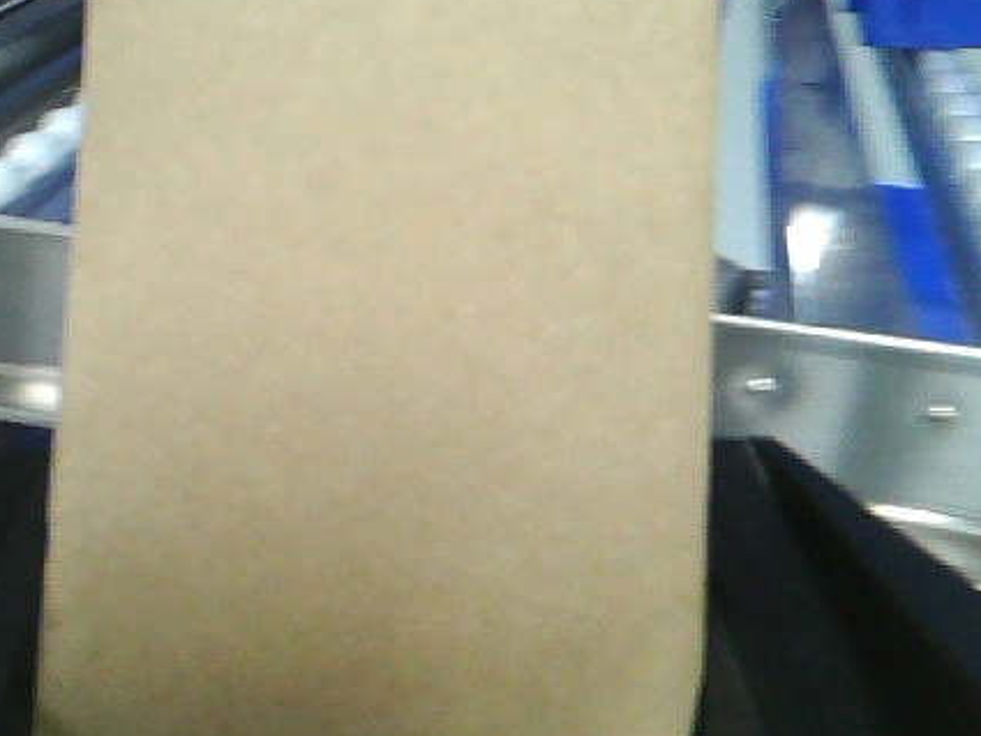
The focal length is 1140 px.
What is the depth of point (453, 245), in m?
0.085
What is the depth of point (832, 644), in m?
0.084
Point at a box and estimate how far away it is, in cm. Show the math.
Location: (382, 222)
Edge pixels: (74, 236), (710, 253)
Size in pixels = √((710 − 74)² + (253 − 236)²) = 636 px
True size ≈ 4.8 cm
Distance from the camera = focal length × true size / size in pixels = 1140 × 4.8 / 636 = 8.6 cm
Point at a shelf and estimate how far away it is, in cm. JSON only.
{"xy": [912, 404], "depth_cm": 39.1}
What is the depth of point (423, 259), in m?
0.085
